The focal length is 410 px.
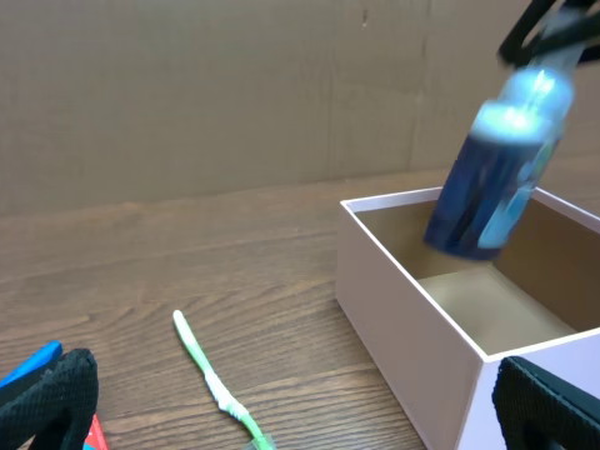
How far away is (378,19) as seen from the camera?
556 millimetres

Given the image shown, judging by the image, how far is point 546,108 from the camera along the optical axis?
245mm

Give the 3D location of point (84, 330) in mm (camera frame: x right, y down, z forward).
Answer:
(-190, 93, 354)

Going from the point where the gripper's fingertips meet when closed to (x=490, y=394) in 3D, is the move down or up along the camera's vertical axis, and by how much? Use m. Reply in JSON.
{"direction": "down", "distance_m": 0.053}

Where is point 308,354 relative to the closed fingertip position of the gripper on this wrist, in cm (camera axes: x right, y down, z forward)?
(0.8, 7.1, 23.4)

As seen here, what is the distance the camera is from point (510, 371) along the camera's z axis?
89 mm

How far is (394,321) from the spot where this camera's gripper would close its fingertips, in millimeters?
200

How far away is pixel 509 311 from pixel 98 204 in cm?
53.3

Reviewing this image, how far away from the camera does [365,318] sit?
32.9 cm

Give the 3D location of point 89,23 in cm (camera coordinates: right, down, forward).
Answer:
(-24.7, -23.7, 47.2)

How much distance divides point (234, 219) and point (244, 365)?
0.825 feet

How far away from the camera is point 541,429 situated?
0.08 meters

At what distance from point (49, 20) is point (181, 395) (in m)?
0.44

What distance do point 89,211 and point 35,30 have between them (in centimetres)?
22.9

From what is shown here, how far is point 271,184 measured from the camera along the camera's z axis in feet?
2.07

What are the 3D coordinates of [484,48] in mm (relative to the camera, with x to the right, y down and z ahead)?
(281, -270, 616)

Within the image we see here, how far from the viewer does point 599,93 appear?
0.71 m

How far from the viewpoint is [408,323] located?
0.26m

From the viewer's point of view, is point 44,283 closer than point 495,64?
Yes

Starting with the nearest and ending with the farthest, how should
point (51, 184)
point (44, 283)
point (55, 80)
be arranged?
point (44, 283)
point (55, 80)
point (51, 184)

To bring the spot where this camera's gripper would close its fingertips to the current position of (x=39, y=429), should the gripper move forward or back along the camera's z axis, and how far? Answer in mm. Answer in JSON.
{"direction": "back", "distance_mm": 21}

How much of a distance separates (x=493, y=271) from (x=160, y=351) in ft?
1.11

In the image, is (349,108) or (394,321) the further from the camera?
(349,108)

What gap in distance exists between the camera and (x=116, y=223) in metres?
0.53

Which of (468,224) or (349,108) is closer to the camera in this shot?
(468,224)

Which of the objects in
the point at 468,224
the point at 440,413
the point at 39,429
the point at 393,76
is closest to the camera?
the point at 39,429

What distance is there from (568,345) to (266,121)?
0.47 meters
